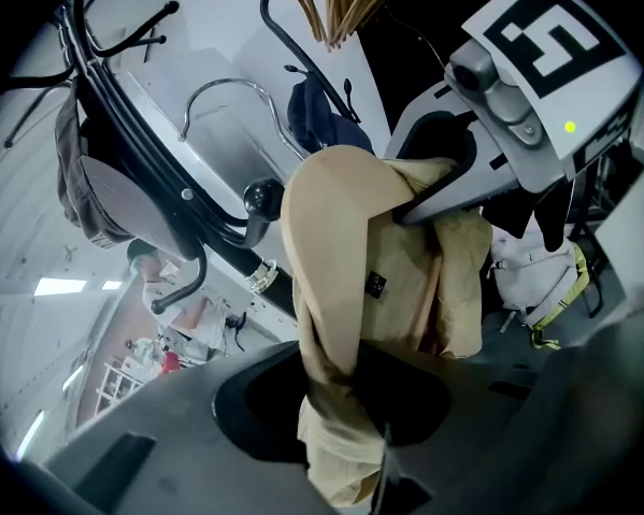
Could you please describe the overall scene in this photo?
A wide-angle view shows a tan garment held near grey robotic gripper parts, beside a black coat rack with curved hooks. Caps hang on the rack, and a panel with a black-and-white square marker is at the upper right. A person in a light top and bright ceiling lights can be seen in the background at the left.
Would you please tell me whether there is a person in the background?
Yes, a person is visible in the background.
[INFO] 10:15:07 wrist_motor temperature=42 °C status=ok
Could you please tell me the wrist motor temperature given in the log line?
The wrist motor temperature is 42 °C.
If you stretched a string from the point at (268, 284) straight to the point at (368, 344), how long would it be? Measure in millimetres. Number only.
144
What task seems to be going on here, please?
Handling a garment at a coat rack
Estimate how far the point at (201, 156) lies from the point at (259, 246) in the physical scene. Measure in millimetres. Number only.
290
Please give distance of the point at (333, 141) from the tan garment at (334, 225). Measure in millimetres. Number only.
310
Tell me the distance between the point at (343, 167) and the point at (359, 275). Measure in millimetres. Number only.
69
